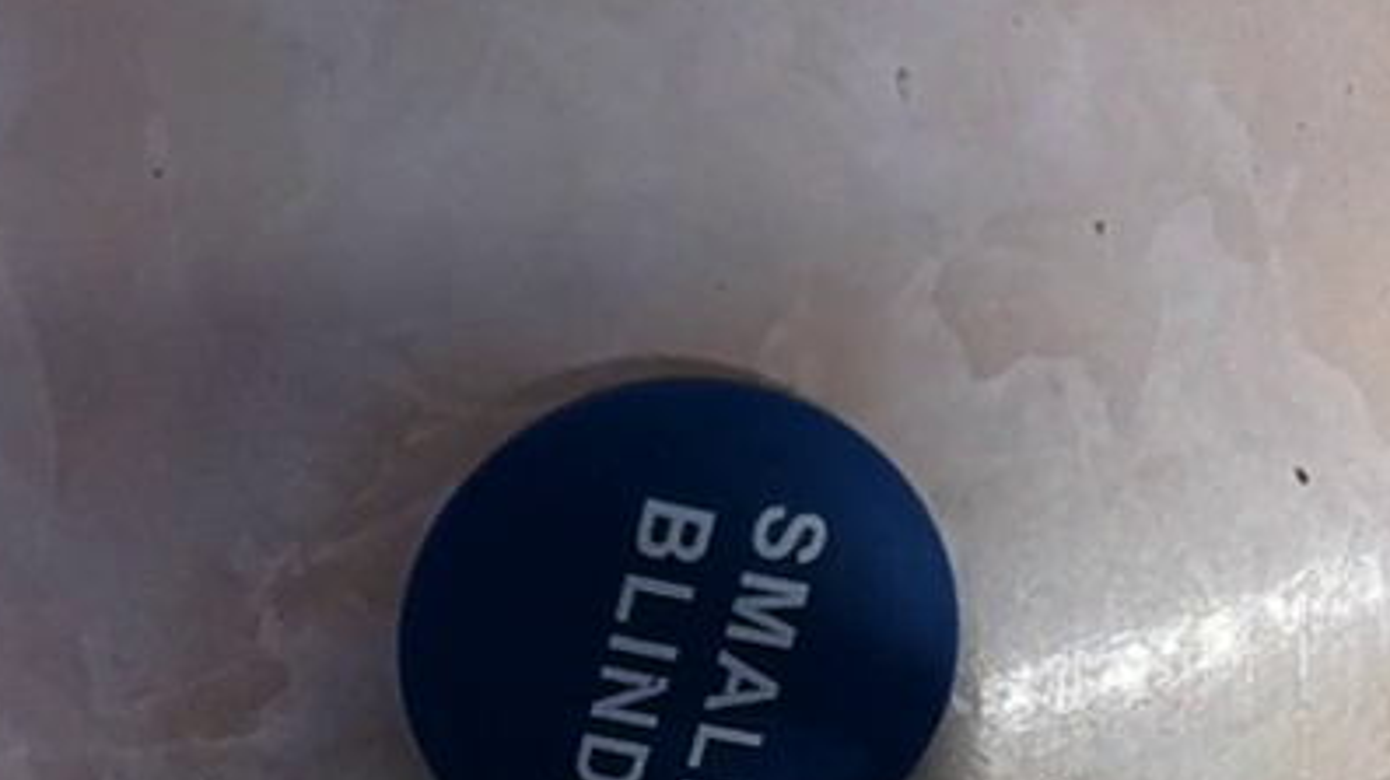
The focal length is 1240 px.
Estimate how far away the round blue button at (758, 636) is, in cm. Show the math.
Physical span ≈ 4.9 cm
Endpoints: (400, 636), (957, 636)
Span in the image = 957 - 400 = 557 px
Depth = focal length × physical span / span in the image = 1240 × 4.9 / 557 = 10.9 cm
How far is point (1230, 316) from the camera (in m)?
0.107
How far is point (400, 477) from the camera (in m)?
0.104
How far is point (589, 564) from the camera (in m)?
0.102
